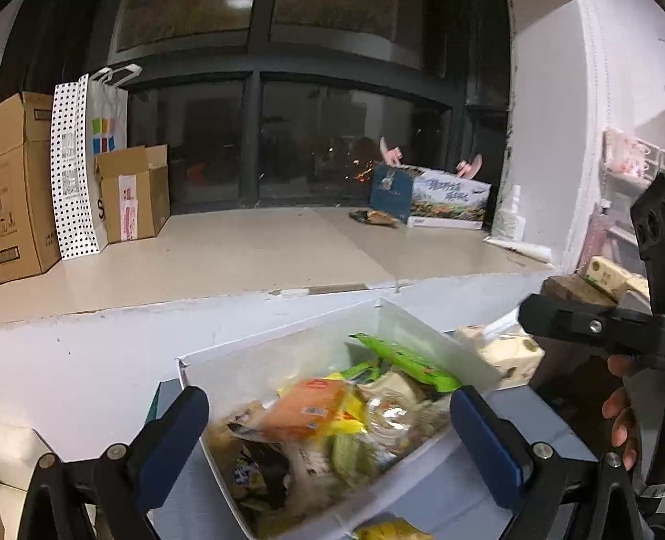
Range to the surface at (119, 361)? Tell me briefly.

Looks like 13.1 inches.

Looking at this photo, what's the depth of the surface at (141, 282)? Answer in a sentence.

The depth is 14.9 inches.

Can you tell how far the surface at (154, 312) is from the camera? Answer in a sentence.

The surface at (154, 312) sits about 13.1 inches away.

